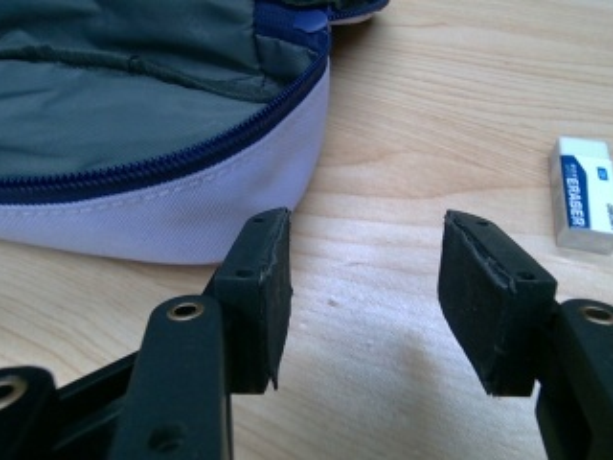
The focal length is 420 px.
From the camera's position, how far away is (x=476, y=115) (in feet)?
0.564

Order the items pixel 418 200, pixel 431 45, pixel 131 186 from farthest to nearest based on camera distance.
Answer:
1. pixel 431 45
2. pixel 418 200
3. pixel 131 186

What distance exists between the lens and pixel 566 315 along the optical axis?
64mm

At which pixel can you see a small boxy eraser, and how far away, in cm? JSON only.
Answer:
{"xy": [587, 194], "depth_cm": 13.1}

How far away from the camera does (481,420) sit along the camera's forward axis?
108 millimetres

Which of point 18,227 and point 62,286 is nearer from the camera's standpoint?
point 18,227

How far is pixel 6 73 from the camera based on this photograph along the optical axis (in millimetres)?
202

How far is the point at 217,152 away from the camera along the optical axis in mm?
101

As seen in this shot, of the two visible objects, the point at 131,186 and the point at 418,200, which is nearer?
the point at 131,186

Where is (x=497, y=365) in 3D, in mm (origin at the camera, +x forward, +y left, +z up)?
(73, -35, -25)

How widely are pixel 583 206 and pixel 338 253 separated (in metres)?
0.081

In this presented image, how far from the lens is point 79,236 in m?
0.110

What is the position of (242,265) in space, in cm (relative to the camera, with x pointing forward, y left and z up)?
(7.5, 1.1, -0.6)

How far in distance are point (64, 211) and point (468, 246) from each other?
0.093 metres

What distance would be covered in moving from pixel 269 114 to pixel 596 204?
0.352 ft

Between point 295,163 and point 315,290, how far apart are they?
40 mm

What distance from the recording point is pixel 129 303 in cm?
13.7

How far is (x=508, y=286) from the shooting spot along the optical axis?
0.069 m
